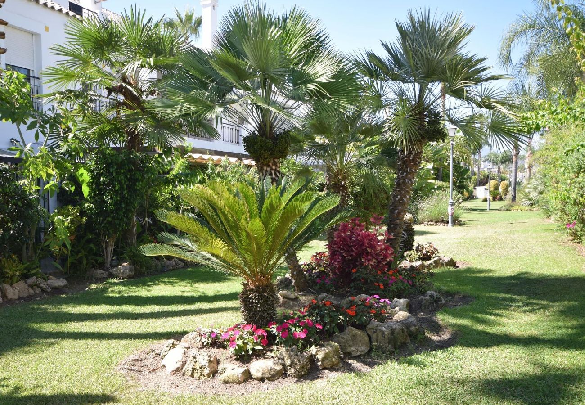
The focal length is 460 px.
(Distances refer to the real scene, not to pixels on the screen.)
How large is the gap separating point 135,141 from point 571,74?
1839 centimetres

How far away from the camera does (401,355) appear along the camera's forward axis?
5.28m

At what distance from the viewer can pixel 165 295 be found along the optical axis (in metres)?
8.76

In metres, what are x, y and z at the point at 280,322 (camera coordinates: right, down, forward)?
(-0.15, 1.44, 5.50)

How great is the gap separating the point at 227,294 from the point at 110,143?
5480mm

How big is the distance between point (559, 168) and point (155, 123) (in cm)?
1033

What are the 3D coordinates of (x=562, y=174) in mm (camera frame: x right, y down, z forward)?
(7193, -750, 12258)

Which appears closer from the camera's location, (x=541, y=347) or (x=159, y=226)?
(x=541, y=347)

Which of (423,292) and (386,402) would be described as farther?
(423,292)

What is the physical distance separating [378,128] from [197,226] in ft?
17.4

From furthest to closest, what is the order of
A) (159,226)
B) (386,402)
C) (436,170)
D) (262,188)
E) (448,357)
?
(436,170) → (159,226) → (262,188) → (448,357) → (386,402)

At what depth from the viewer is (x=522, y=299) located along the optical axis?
7633 millimetres

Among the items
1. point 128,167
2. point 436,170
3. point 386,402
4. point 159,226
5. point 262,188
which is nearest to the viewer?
point 386,402

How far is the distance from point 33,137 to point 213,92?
24.3 feet

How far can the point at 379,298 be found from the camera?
23.3ft

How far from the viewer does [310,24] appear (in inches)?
326

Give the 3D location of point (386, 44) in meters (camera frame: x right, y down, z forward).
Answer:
(1.81, -3.02, 8.81)

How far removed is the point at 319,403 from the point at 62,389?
2.47 m

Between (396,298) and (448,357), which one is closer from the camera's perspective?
(448,357)

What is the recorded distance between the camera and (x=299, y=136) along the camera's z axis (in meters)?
9.60

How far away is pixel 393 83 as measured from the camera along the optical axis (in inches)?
342

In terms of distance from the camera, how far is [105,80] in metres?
9.73

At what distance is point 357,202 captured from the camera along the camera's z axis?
36.0 feet
